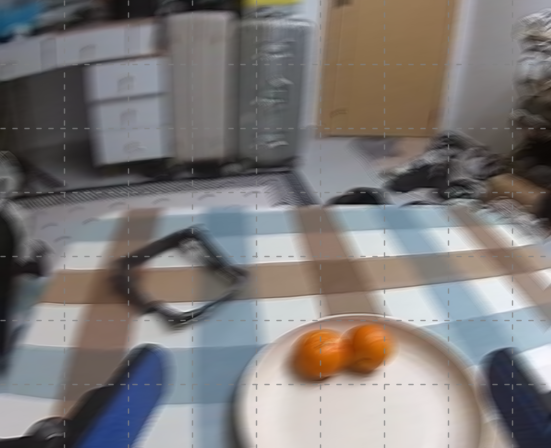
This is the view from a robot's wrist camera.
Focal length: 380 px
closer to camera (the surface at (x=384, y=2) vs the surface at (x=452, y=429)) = surface at (x=452, y=429)
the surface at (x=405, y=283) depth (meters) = 0.43
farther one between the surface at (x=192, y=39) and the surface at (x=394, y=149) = surface at (x=394, y=149)
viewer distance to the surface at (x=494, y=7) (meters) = 1.78
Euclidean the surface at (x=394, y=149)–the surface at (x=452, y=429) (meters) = 2.14
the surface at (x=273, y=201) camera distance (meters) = 1.57
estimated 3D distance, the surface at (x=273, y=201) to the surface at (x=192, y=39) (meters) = 0.78
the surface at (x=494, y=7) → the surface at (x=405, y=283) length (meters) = 2.29
